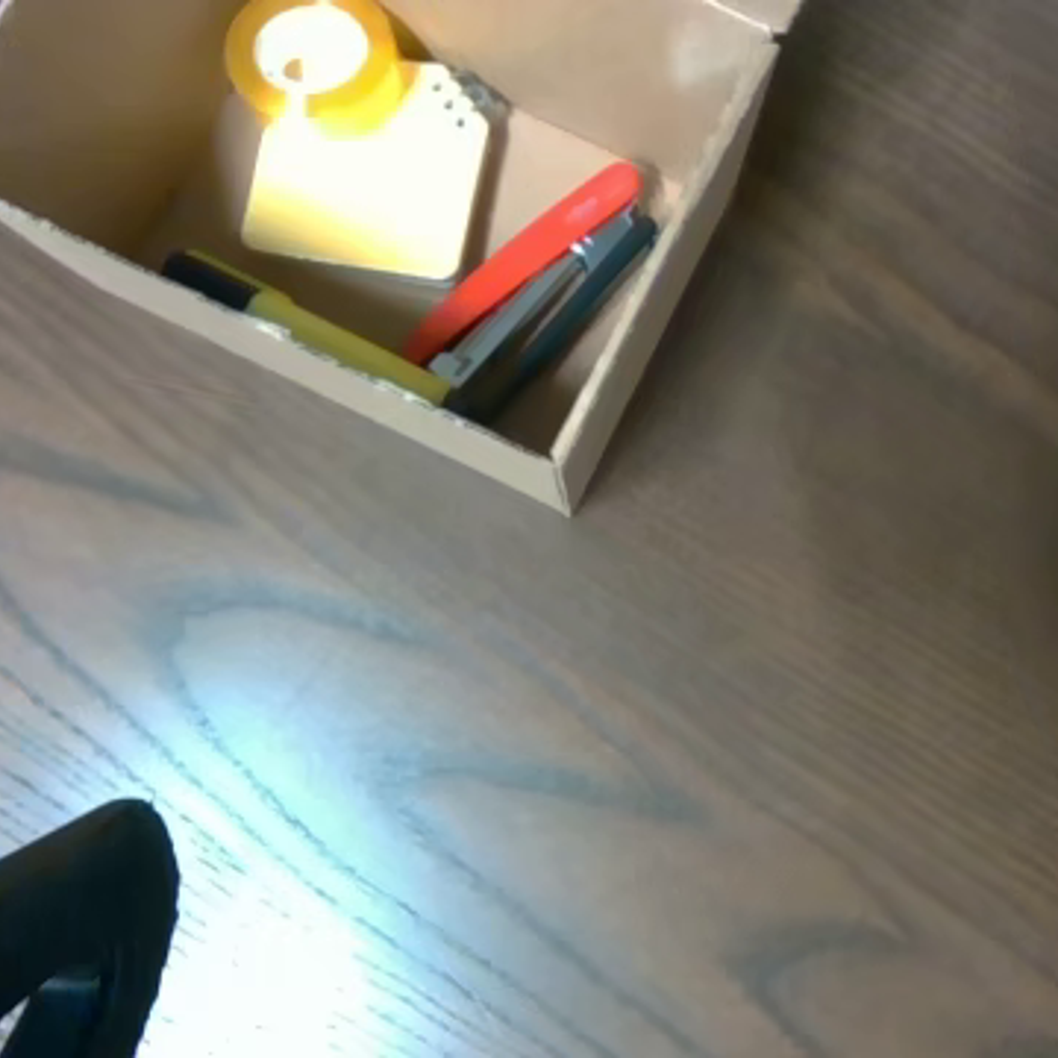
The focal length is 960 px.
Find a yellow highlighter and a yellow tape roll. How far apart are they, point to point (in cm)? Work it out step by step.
Yellow highlighter: at (198, 265), depth ≈ 32.3 cm
Yellow tape roll: at (315, 63), depth ≈ 33.2 cm
Difference across the image ≈ 8.2 cm
Depth difference = 33.2 - 32.3 = 0.9 cm
Straight-line distance = sqrt(difference across the image^2 + depth difference^2) = sqrt(8.2^2 + 0.9^2) = 8.2 cm
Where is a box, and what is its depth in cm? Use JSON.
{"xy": [80, 127], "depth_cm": 29.2}
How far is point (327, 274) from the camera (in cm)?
34.2
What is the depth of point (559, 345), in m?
0.34
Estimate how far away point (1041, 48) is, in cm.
36.7
